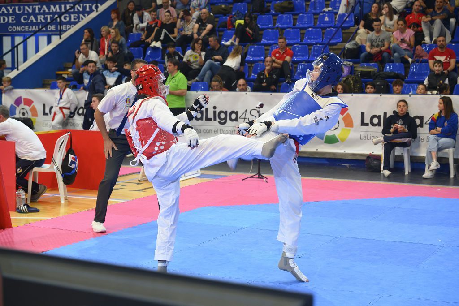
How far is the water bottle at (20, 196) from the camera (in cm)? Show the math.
Edges: (20, 187), (21, 205)
True size ≈ 24.8 cm
Size in pixels = √((21 - 20)² + (205 - 187)²) = 18 px
Focal length ≈ 520 px
Distance from the camera = focal length · true size / size in pixels = 520 · 24.8 / 18 = 716.4 cm
